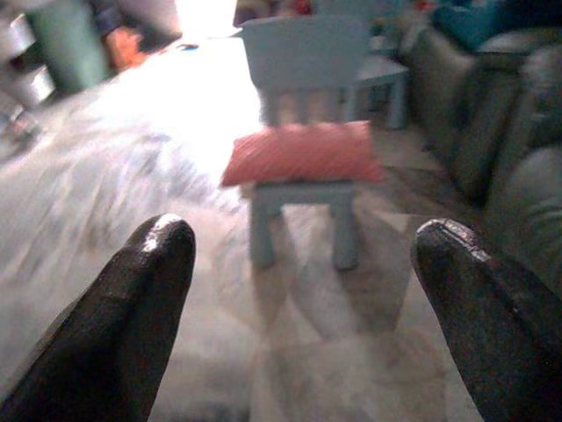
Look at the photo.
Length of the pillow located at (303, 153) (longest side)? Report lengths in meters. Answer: About 0.395 m.
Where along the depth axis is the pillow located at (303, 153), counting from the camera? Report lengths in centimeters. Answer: Roughly 97.7 cm from the viewpoint.
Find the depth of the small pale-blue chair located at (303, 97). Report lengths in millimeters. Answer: It's 1110 mm away.
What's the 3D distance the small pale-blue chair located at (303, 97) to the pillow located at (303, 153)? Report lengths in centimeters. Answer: The distance is about 23.6 cm.
